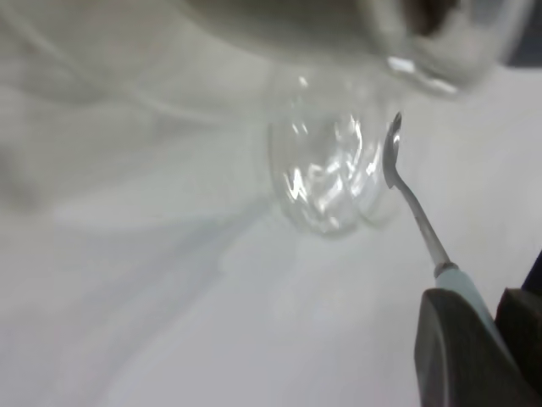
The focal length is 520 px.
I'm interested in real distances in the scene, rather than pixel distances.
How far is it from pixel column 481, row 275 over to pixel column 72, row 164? 0.428 m
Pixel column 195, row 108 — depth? 0.161 m
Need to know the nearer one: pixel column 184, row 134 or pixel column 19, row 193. Pixel column 19, row 193
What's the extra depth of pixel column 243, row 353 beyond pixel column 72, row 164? 0.074 m
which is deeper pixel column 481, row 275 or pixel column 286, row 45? Pixel column 481, row 275
